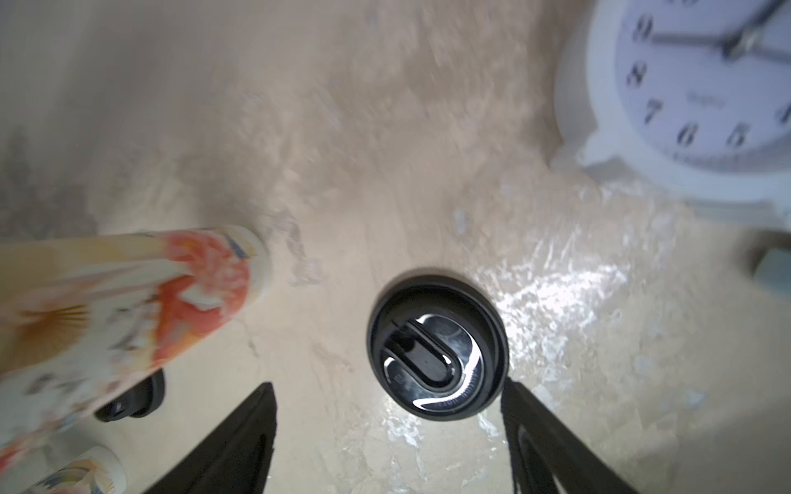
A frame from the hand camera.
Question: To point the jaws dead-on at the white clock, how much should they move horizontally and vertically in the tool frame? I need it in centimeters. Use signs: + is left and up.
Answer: [-10.8, 9.3]

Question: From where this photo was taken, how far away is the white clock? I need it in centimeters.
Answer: 10.7

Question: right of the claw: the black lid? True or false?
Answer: true

